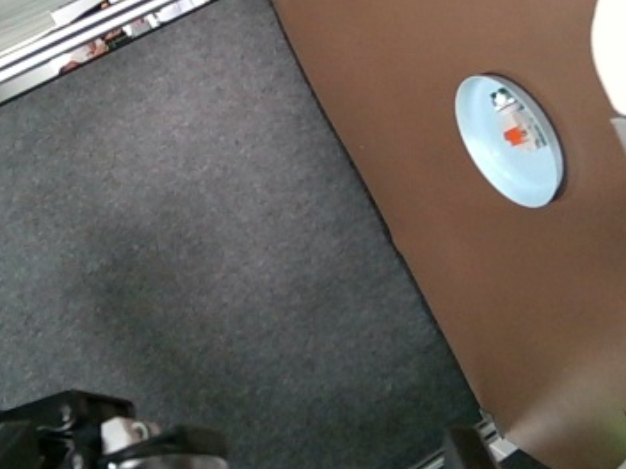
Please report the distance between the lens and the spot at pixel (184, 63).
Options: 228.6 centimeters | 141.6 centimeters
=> 141.6 centimeters
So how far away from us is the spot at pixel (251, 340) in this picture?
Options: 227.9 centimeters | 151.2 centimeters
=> 151.2 centimeters
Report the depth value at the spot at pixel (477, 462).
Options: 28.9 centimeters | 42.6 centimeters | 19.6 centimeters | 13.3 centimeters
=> 13.3 centimeters
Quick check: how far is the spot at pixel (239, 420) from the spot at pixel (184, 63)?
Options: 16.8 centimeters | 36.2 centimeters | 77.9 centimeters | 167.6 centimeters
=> 77.9 centimeters
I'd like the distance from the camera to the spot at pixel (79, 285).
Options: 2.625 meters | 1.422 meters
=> 1.422 meters
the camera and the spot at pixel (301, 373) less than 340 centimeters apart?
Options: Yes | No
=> Yes
